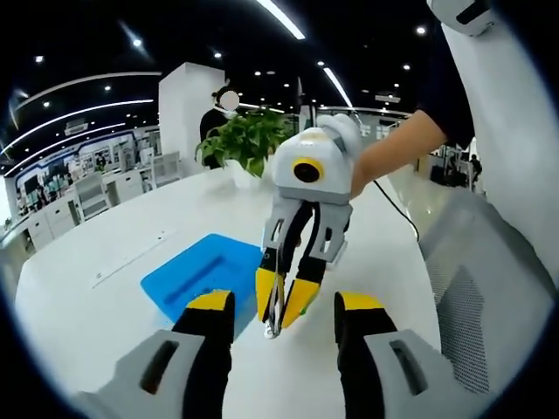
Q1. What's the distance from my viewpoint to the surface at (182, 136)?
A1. It's 2.716 meters away.

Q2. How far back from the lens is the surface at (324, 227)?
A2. About 0.173 meters.

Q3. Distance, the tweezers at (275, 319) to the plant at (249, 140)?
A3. About 0.611 meters, straight-line.

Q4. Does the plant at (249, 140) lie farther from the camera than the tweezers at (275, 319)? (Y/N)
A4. Y

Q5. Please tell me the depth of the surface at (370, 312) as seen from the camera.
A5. Close to 0.076 meters.

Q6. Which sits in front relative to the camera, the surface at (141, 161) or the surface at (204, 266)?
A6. It's the surface at (204, 266).

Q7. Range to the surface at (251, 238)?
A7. About 0.402 meters.

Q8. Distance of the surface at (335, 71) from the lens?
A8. The camera is 3.375 meters from the surface at (335, 71).

